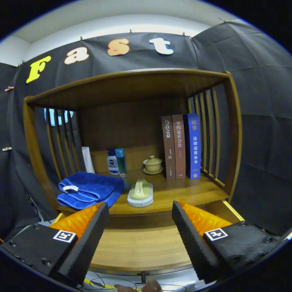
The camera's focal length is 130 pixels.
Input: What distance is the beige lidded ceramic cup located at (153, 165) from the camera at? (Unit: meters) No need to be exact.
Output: It's 0.53 m away.
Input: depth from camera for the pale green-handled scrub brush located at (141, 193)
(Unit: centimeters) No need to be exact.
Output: Roughly 34 cm.
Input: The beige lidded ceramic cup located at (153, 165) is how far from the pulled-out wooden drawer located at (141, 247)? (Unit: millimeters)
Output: It's about 360 mm.
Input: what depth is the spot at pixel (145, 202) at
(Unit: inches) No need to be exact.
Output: Roughly 13 in.
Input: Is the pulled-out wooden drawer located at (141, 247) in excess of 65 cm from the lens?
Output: no
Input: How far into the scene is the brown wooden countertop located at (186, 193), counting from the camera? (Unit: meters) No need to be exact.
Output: I'd estimate 0.38 m.
